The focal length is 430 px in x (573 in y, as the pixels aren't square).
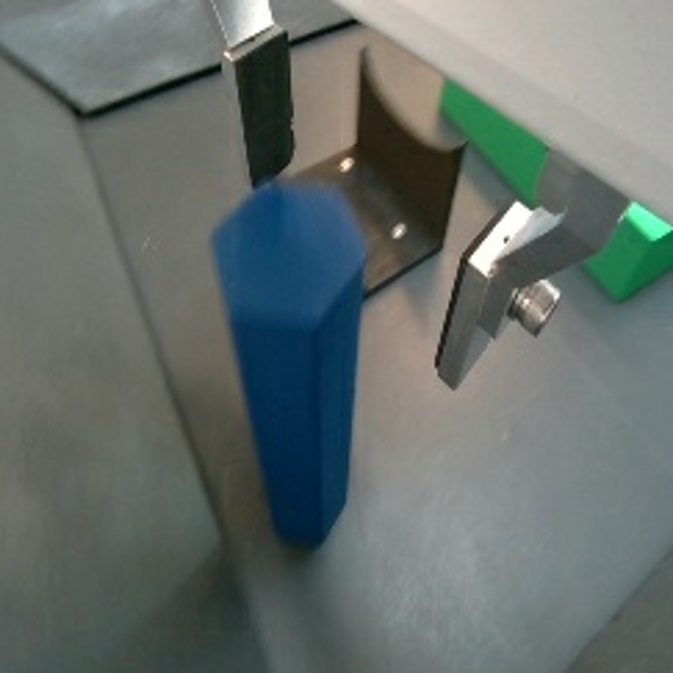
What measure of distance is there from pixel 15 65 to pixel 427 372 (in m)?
0.437

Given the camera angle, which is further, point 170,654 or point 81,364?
point 81,364

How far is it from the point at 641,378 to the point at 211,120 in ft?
1.333

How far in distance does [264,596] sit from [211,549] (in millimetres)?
35

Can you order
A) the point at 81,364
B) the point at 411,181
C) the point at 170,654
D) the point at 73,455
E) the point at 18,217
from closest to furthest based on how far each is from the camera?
the point at 170,654 < the point at 73,455 < the point at 81,364 < the point at 18,217 < the point at 411,181

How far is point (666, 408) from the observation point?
287 mm

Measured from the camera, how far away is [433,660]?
0.218m

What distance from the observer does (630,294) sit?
0.330m

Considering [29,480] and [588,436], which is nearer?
[29,480]

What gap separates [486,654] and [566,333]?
181mm

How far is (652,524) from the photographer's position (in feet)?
0.823

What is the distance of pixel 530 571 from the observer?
0.238 metres

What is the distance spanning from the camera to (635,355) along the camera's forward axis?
1.006ft

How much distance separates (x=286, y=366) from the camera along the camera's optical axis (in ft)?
0.448

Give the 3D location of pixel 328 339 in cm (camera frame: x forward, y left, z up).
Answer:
(13.3, 0.3, -0.1)

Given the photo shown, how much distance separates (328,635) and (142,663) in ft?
0.300

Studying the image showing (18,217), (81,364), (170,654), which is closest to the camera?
(170,654)

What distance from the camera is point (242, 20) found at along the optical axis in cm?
12.3

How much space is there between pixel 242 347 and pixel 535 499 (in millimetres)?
204

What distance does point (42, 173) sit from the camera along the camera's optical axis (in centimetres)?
32.5

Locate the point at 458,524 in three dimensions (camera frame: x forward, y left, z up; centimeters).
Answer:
(24.9, -7.0, -8.1)

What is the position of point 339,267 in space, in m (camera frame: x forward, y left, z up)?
(0.133, -0.001, 0.016)

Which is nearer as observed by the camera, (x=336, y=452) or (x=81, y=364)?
(x=336, y=452)
